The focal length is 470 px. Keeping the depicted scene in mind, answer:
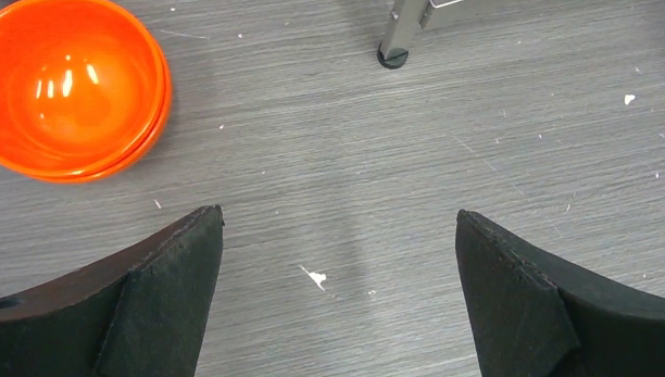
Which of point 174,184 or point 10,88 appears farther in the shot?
point 174,184

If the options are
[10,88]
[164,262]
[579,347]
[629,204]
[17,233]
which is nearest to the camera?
[579,347]

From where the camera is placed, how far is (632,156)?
1.147ft

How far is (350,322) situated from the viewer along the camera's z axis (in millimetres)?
320

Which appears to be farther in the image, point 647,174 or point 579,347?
point 647,174

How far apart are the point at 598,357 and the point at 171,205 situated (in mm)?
301

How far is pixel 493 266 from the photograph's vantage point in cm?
11.2

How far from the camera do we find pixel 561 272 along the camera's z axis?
0.303 ft

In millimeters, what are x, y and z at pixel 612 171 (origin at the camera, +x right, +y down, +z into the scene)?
(212, -13, 347)

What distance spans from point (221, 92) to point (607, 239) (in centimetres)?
30.3

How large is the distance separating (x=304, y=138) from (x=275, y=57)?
6.7cm

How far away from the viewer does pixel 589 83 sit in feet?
1.176

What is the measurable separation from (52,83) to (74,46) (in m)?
0.027

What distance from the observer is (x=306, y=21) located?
35.6cm

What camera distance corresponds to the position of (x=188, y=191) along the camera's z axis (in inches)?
12.98

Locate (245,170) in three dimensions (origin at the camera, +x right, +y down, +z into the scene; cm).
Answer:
(-6.2, -1.3, 33.4)

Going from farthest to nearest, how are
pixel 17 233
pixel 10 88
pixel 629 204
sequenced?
pixel 629 204 > pixel 17 233 > pixel 10 88

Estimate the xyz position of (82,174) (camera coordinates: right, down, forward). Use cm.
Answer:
(-14.1, -0.8, 26.7)

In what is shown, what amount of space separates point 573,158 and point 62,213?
368 millimetres

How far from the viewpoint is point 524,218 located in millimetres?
338

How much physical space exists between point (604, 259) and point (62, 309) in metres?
0.357

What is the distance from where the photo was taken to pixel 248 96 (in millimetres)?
344

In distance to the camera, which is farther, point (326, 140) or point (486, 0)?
point (326, 140)
